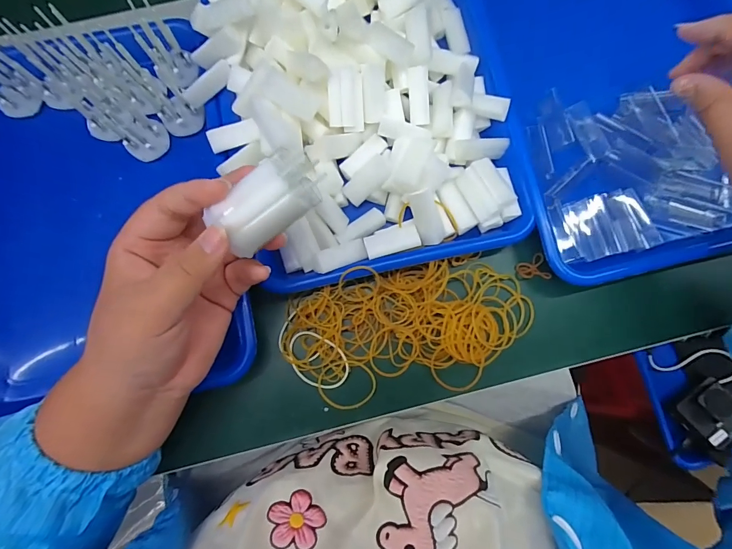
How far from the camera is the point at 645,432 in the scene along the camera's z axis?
0.633m

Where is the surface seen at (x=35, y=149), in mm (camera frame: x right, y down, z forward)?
(-342, -129, 382)

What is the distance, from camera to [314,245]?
1.025 feet

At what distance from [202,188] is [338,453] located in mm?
219

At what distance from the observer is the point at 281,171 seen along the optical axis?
0.206 metres

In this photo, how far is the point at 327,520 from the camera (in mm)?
237

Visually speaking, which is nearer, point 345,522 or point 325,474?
point 345,522

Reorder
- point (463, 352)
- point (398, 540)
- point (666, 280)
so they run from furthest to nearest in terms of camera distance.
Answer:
point (666, 280) > point (463, 352) > point (398, 540)

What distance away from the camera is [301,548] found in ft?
0.732

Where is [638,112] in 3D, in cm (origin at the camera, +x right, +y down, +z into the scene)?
(24.9, -14.8, 33.7)

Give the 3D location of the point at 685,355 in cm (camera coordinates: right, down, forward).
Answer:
(50.2, 12.7, 58.0)

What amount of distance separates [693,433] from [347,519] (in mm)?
577

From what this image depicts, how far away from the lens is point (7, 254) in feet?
1.130

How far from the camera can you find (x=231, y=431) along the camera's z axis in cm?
31.2

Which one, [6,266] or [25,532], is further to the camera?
[6,266]

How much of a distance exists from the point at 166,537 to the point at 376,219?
0.273 metres

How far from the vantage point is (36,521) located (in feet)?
0.706

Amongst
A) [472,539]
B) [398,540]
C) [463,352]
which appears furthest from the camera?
[463,352]

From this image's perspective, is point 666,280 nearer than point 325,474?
No

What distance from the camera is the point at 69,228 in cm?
40.3

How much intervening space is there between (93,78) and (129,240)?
0.642ft

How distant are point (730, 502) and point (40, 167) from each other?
70.2 centimetres

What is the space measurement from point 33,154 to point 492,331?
1.605ft
